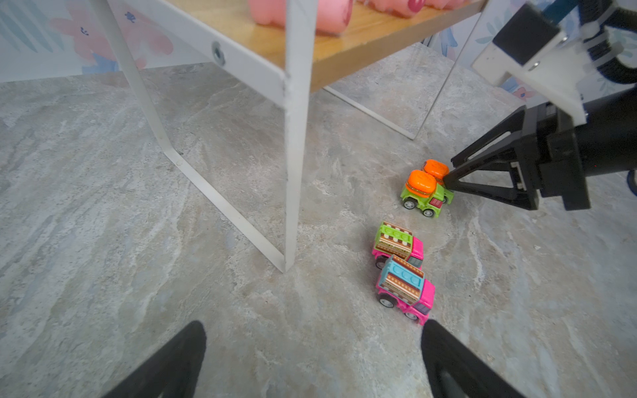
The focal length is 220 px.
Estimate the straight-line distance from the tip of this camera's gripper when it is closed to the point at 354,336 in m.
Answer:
0.105

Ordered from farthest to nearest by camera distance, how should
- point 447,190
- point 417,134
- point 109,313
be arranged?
point 417,134 → point 447,190 → point 109,313

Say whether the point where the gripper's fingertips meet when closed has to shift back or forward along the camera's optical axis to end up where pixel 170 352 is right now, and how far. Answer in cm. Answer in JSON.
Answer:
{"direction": "back", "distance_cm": 2.1}

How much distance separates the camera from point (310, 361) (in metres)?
0.166

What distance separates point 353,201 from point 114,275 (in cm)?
23.3

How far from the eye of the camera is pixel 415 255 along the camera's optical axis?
7.77 inches

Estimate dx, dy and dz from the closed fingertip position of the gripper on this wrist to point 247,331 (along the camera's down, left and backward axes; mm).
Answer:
(42, 51, -78)

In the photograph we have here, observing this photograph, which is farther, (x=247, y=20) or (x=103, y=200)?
(x=103, y=200)

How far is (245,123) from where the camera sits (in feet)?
1.061

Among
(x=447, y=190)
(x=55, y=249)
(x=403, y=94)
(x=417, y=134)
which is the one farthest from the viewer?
(x=403, y=94)

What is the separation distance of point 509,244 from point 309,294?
240mm

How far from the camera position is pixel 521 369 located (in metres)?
0.181

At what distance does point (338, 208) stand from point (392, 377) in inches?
5.87

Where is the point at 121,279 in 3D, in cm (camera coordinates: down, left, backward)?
(5.8, 15.7, -18.2)

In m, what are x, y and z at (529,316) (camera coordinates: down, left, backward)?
(0.100, -0.202, -0.209)

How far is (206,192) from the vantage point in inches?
9.53

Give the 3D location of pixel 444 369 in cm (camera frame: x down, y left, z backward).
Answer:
(5.5, -4.6, -7.9)

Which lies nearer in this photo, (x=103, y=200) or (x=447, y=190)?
(x=103, y=200)

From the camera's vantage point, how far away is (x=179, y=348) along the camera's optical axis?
0.076m

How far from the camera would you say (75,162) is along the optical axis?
0.806ft

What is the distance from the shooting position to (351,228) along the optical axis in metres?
0.241

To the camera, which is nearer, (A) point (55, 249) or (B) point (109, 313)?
(B) point (109, 313)

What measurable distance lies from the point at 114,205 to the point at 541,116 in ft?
1.314

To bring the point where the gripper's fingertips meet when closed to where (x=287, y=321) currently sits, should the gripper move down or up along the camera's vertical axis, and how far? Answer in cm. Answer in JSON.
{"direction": "down", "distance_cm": 3.9}

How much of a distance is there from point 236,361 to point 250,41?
0.183 m

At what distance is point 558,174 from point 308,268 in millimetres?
216

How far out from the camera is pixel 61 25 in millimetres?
323
